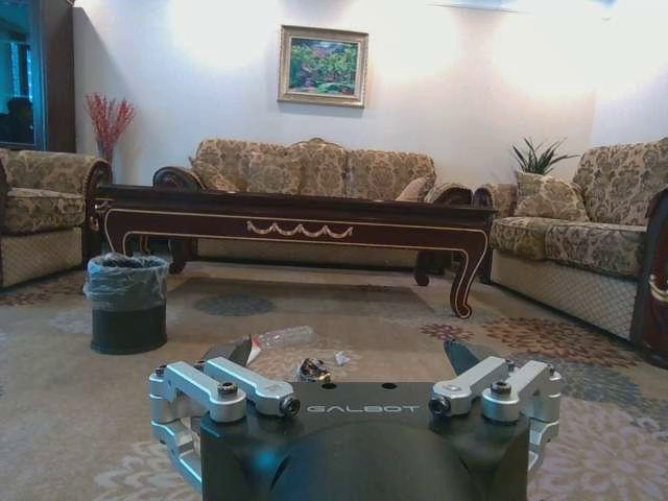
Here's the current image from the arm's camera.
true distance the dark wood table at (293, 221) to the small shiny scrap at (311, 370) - 32.1 in
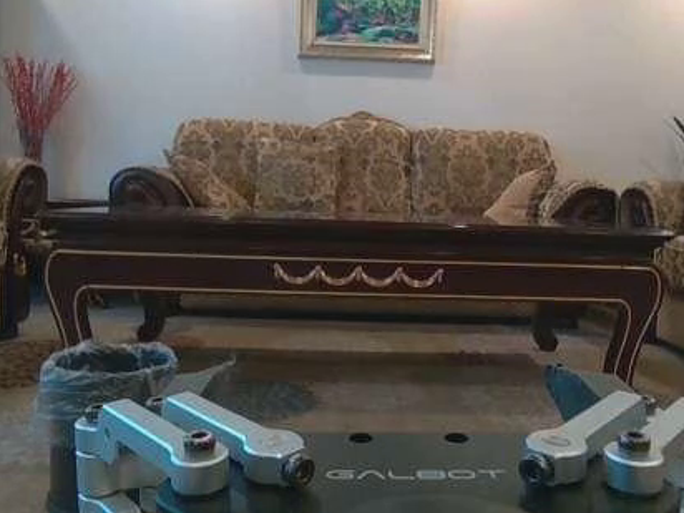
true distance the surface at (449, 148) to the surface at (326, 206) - 31.7 in
